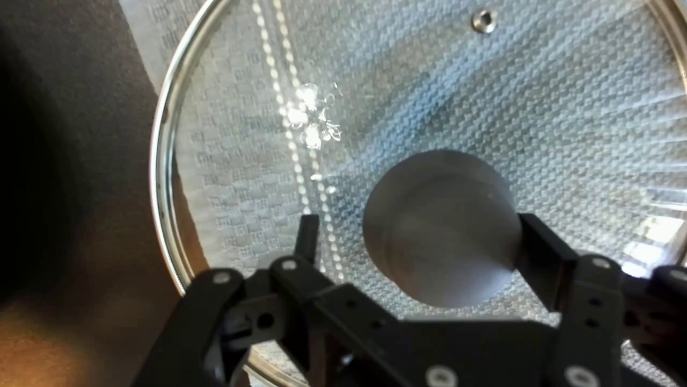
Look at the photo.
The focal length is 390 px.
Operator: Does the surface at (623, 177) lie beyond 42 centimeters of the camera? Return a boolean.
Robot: False
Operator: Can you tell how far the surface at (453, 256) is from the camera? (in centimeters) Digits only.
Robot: 14.1
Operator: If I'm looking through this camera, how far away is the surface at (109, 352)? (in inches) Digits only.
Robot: 8.9
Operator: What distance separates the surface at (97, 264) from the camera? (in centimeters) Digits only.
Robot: 20.9
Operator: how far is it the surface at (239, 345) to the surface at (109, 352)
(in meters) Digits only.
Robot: 0.161
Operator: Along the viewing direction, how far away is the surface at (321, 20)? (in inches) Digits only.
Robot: 6.6
